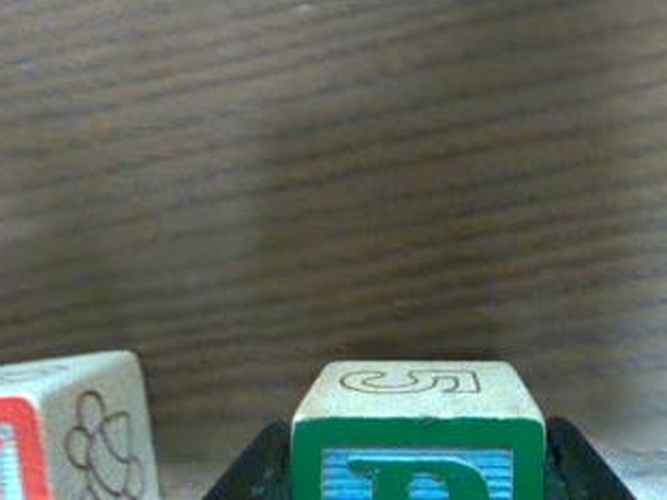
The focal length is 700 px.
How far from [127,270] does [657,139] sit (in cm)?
9.1

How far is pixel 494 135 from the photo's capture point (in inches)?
4.38

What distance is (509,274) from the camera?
0.367 feet

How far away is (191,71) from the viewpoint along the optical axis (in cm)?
11.9

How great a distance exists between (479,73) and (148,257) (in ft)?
0.209

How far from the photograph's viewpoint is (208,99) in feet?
0.390

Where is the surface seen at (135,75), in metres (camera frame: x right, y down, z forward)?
(-0.033, -0.030, 0.121)

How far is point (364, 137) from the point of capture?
11.5 centimetres

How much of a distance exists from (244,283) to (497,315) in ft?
0.139

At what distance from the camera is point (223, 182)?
0.391 ft

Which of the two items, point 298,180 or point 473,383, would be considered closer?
point 473,383

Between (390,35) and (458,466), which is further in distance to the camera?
(390,35)

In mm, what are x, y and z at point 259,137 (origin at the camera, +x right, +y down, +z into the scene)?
(-12, -19, 118)

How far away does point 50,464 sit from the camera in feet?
0.309

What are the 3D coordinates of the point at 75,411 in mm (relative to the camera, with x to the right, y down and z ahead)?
(-35, 22, 101)

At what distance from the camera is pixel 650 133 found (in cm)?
10.7

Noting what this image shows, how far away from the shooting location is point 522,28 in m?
0.110

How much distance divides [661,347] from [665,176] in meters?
0.028

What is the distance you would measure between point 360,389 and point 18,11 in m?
0.089

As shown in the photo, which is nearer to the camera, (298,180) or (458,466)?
(458,466)

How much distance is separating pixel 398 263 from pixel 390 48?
36 millimetres
